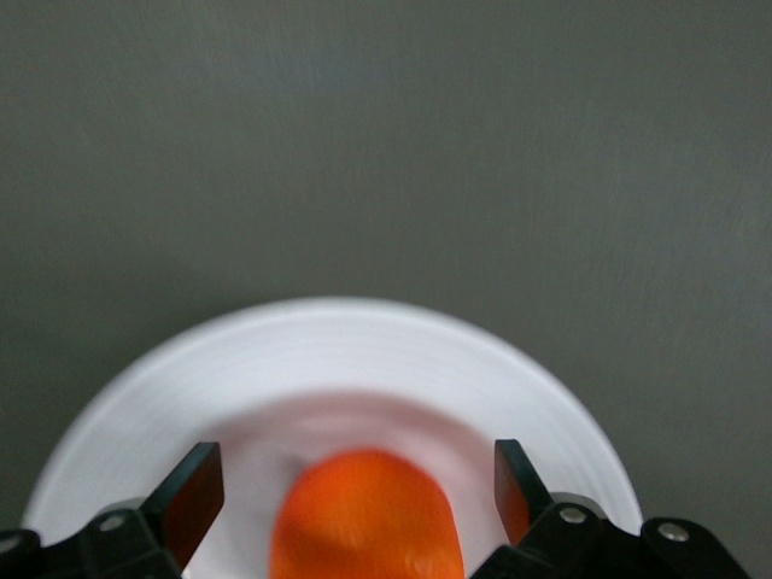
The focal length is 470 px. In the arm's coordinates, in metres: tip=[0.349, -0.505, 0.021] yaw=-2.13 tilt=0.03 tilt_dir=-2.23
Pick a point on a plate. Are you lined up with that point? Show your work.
Plate: at (338, 350)
Going straight down, the gripper lands at: (360, 471)
Error right in the image ≈ -0.007 m
Error up in the image ≈ 0.043 m
Image right, in the arm's axes = (cos(yaw), sin(yaw)) = (cos(-2.13), sin(-2.13)) = (-0.531, -0.848)
Image up, in the arm's axes = (-sin(yaw), cos(yaw)) = (0.848, -0.531)
Move = error right × image right + error up × image up = -0.007 × (-0.531, -0.848) + 0.043 × (0.848, -0.531) = (0.040, -0.017) m
Target = tip + move = (0.349, -0.505) + (0.040, -0.017) = (0.389, -0.522) m
Distance to move = √(0.040² + (-0.017)²) = 0.043 m
Lined up (within 0.02 m)? 0.043 ≥ 0.02, so no
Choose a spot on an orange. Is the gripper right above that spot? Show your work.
Orange: at (368, 513)
Going straight down, the gripper lands at: (360, 471)
Error right in the image ≈ 0.003 m
Error up in the image ≈ -0.005 m
Image right, in the arm's axes = (cos(yaw), sin(yaw)) = (cos(-2.13), sin(-2.13)) = (-0.531, -0.848)
Image up, in the arm's axes = (-sin(yaw), cos(yaw)) = (0.848, -0.531)
Move = error right × image right + error up × image up = 0.003 × (-0.531, -0.848) + (-0.005) × (0.848, -0.531) = (-0.006, 0.000) m
Target = tip + move = (0.349, -0.505) + (-0.006, 0.000) = (0.343, -0.505) m
Distance to move = √((-0.006)² + 0.000²) = 0.006 m
Lined up (within 0.02 m)? 0.006 < 0.02, so yes
